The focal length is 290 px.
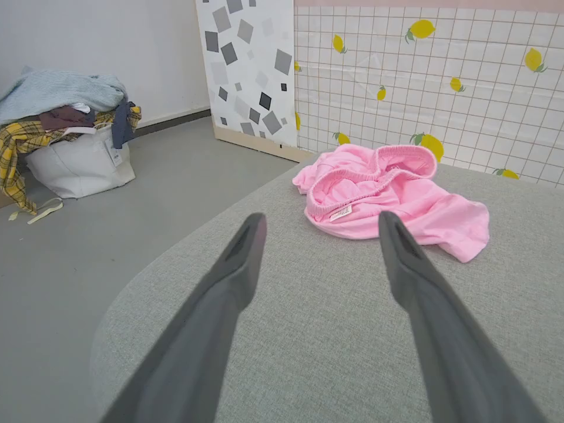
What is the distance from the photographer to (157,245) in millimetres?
937

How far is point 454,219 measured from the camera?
28.9cm

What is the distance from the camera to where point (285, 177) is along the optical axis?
19.08 inches

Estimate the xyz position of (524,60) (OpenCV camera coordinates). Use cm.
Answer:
(64.4, -40.3, 66.7)

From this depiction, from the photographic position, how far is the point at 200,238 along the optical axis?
1.212 ft

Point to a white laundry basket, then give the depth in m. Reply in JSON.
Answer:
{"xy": [71, 158], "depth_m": 1.108}

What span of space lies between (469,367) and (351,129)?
1107 millimetres

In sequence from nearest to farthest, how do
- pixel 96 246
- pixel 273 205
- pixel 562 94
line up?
pixel 273 205 < pixel 562 94 < pixel 96 246

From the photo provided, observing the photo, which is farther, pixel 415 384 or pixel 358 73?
pixel 358 73

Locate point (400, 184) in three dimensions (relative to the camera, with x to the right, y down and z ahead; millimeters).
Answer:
(142, -34, 333)

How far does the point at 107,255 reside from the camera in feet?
3.01

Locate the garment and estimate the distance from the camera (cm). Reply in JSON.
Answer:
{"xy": [389, 197], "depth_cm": 32.2}

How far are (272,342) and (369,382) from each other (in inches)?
3.10

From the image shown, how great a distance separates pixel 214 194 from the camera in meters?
1.16

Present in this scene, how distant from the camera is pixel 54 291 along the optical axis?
81.0 centimetres

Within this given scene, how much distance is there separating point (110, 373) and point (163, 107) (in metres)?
1.77

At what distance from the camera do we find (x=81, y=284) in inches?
32.43

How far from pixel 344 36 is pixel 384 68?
175 millimetres

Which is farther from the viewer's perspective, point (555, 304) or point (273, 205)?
point (273, 205)
